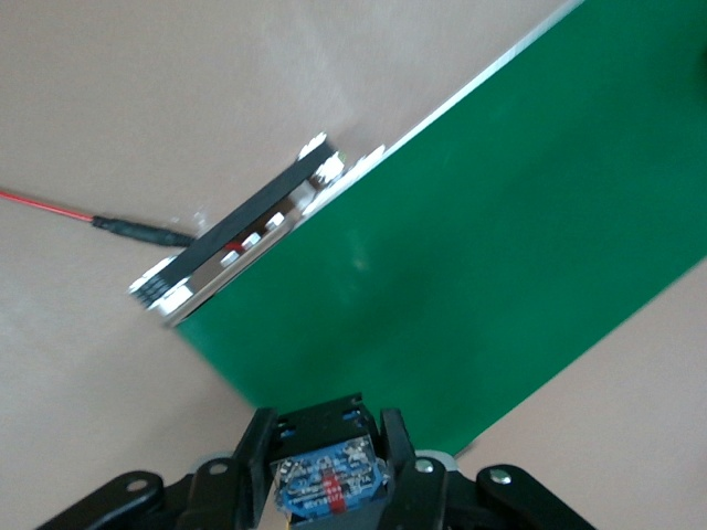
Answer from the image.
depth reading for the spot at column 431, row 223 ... 20.6 centimetres
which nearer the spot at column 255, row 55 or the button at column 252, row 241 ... the button at column 252, row 241
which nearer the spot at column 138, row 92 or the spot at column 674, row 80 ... the spot at column 674, row 80
